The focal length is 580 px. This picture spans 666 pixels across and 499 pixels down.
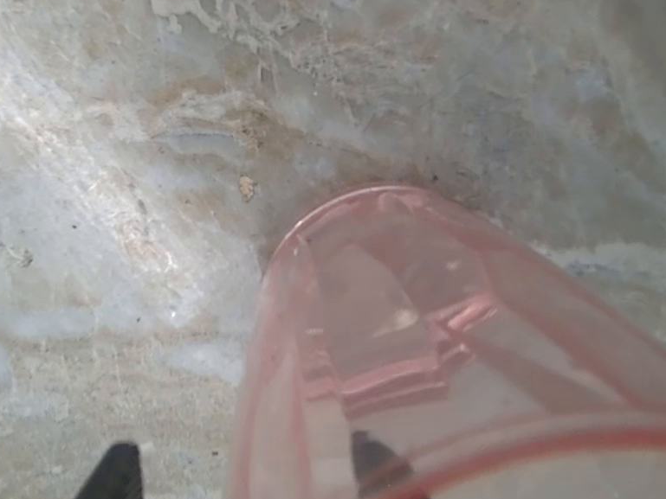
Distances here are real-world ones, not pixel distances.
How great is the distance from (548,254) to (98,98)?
12.1 cm

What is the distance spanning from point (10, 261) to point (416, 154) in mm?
105

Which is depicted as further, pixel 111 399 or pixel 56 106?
pixel 111 399

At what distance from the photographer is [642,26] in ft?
0.461

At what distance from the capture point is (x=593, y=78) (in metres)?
0.144

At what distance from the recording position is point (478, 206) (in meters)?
0.155

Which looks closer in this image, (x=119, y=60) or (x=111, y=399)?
(x=119, y=60)

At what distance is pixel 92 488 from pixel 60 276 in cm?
7.5

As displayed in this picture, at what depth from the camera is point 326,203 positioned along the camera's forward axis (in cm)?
14.7

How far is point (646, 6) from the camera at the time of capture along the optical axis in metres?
0.139

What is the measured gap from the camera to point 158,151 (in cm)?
13.4

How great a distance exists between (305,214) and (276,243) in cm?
1.0

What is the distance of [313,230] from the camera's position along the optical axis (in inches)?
5.86

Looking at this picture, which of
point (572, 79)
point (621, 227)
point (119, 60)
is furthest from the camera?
point (621, 227)

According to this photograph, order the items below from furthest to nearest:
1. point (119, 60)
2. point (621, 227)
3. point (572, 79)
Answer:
1. point (621, 227)
2. point (572, 79)
3. point (119, 60)

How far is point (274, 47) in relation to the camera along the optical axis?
0.420 ft

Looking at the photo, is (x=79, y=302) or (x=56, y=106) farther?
(x=79, y=302)

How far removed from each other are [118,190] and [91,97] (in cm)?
2.3

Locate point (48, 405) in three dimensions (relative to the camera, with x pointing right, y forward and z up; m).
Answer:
(-0.079, 0.161, -0.040)

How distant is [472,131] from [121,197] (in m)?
0.087

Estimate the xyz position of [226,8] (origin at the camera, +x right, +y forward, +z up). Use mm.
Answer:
(-24, 122, 51)

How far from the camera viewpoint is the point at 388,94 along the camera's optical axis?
13.8 cm

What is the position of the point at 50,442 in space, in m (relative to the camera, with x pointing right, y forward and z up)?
(-0.081, 0.166, -0.051)
